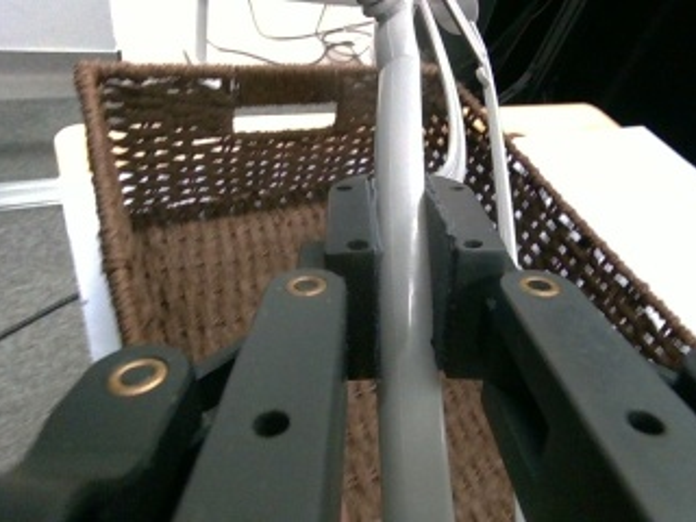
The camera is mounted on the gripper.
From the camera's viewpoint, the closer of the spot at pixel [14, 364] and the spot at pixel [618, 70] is the spot at pixel [14, 364].
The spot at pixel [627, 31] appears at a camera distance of 137.7 centimetres.
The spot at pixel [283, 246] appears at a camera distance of 36.8 centimetres.
